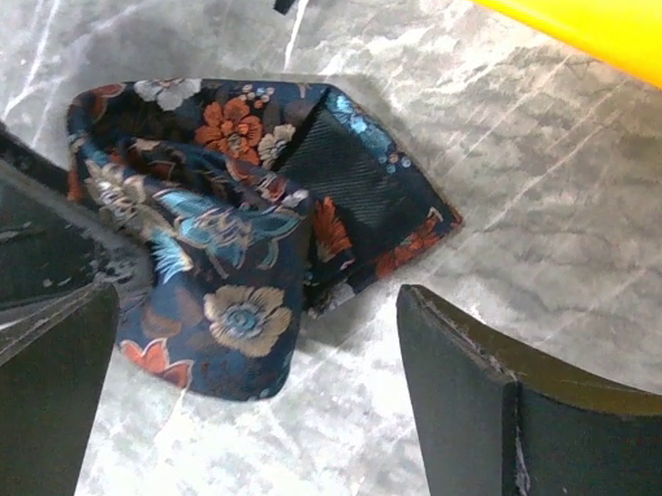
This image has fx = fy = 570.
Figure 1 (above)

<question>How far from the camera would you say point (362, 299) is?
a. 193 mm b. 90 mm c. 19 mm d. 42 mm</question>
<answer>a. 193 mm</answer>
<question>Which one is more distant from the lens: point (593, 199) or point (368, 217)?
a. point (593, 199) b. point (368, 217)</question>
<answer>b. point (368, 217)</answer>
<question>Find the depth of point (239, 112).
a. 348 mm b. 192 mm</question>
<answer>b. 192 mm</answer>
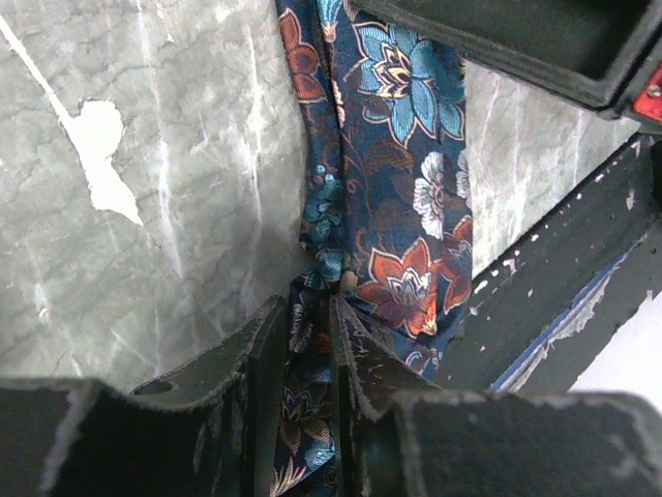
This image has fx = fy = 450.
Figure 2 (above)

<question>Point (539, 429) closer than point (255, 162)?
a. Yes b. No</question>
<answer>a. Yes</answer>
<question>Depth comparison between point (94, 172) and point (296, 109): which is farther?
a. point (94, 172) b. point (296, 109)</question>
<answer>b. point (296, 109)</answer>
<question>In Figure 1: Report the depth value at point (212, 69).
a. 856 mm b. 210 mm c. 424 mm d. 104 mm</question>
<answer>b. 210 mm</answer>
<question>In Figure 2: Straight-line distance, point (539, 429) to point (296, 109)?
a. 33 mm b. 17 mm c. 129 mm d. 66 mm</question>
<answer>c. 129 mm</answer>
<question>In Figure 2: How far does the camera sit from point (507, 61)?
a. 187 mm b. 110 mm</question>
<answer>b. 110 mm</answer>
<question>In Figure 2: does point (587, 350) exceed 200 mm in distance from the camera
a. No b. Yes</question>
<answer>b. Yes</answer>
